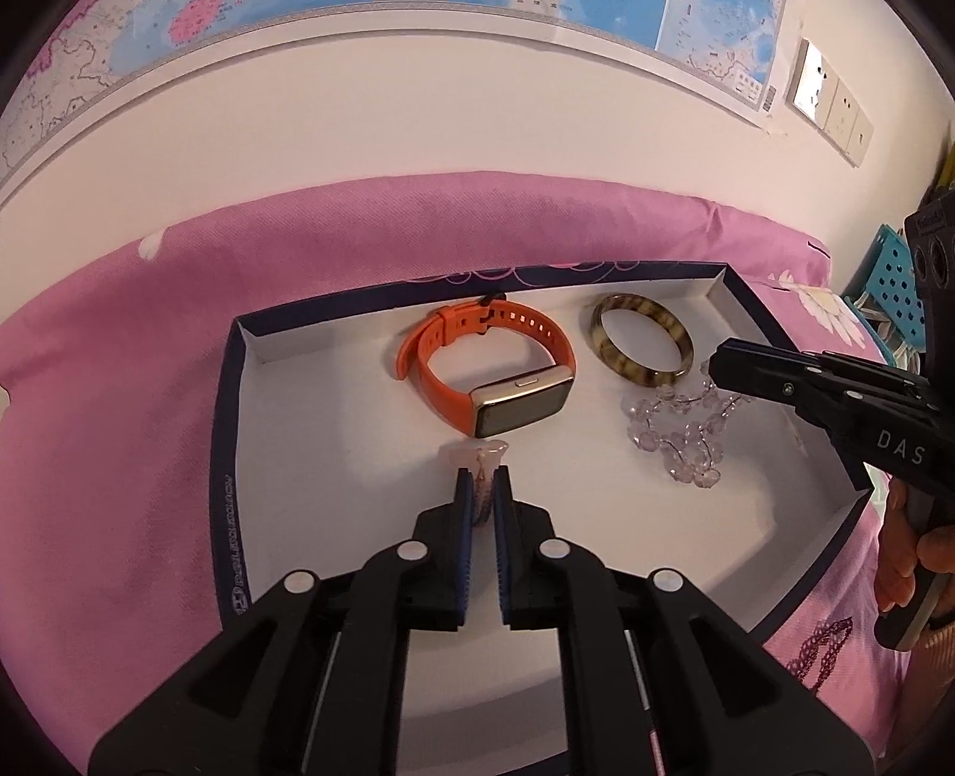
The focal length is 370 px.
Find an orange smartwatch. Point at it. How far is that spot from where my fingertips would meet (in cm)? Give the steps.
Where the fingertips would meet: pixel (480, 480), depth: about 13.1 cm
Orange smartwatch: pixel (522, 400), depth: about 13.3 cm
Forward = object depth - fingertip depth = 13.3 - 13.1 = 0.2 cm
Right of the fingertips: about 1.5 cm
Down from the fingertips: about -2.9 cm
Distance = sqrt(forward^2 + right^2 + down^2) = sqrt(0.2^2 + 1.5^2 + (-2.9)^2) = 3.3 cm
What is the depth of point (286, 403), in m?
0.14
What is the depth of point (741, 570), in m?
0.12
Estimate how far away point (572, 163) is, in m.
0.22
